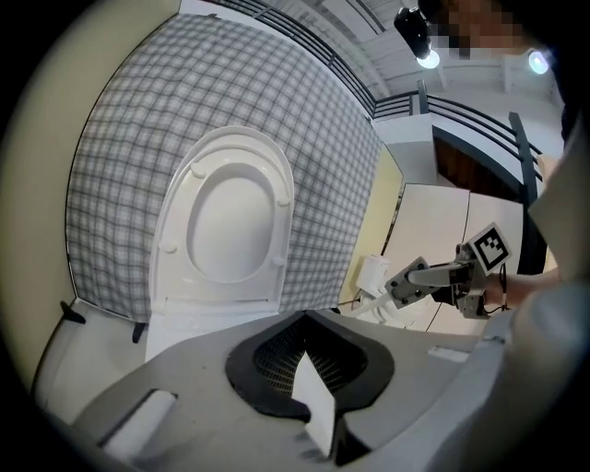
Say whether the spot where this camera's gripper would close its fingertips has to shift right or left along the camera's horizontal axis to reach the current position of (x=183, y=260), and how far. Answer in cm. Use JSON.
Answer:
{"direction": "left", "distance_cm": 27.6}

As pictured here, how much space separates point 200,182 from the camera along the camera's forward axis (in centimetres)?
27.5

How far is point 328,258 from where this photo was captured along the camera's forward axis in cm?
101.4

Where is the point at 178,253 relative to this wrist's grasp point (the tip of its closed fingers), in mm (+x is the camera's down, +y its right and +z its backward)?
(-12, -285, -156)

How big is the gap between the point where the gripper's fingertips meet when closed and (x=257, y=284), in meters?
0.331

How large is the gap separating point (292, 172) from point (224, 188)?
409 millimetres

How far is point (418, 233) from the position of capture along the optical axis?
1411 millimetres

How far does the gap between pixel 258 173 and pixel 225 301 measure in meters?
0.376

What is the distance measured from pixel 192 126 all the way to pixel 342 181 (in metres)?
0.892

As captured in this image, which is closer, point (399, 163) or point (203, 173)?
point (203, 173)

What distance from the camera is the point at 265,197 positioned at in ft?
1.417

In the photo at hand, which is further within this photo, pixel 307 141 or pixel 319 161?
pixel 319 161

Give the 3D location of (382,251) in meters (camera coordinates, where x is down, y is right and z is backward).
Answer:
(0.200, 1.148, -1.703)

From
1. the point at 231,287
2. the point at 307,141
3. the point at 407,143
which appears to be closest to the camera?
the point at 231,287

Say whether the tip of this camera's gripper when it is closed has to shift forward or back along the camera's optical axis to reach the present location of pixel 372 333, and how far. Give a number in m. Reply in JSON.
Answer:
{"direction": "back", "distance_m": 0.051}

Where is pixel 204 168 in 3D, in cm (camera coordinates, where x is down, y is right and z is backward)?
(-16.0, -21.8, -27.2)

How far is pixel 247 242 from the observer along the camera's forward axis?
420mm

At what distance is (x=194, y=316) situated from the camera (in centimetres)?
27.7

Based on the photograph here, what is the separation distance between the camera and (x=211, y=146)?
0.292 meters

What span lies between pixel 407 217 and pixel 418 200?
0.894 ft

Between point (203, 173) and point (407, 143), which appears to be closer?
point (203, 173)

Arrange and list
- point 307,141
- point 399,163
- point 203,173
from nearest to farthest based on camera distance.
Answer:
point 203,173 < point 307,141 < point 399,163

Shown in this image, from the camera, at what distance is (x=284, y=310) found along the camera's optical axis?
2.931ft

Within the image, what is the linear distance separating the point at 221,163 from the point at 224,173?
0.154 feet

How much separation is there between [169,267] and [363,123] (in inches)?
57.22

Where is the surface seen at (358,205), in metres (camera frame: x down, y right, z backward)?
(-0.255, 0.497, -1.063)

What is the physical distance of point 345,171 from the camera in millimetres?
886
